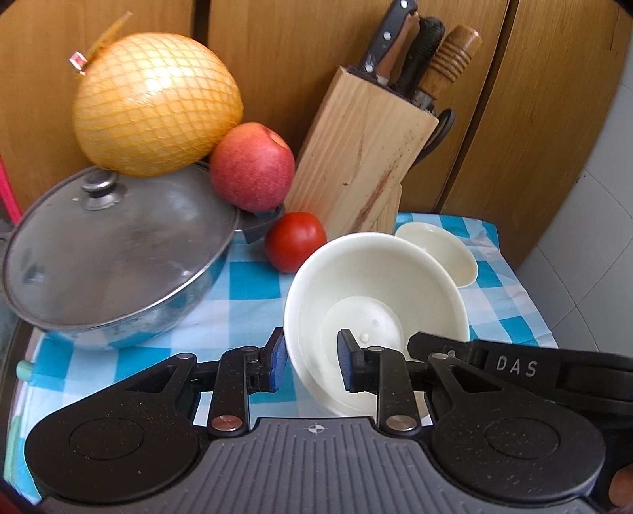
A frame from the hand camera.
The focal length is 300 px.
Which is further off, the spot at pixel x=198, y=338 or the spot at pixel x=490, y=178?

the spot at pixel x=490, y=178

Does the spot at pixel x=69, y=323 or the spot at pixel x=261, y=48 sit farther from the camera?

the spot at pixel x=261, y=48

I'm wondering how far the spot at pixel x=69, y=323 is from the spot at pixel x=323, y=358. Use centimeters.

roughly 17.6 centimetres

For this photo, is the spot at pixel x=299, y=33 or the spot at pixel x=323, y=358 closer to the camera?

the spot at pixel x=323, y=358

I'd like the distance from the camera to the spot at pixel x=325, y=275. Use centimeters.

roughly 16.4 centimetres

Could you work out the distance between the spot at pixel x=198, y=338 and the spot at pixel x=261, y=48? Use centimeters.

roughly 30.6 centimetres

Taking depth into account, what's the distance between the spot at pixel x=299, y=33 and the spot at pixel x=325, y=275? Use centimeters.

roughly 26.9 centimetres

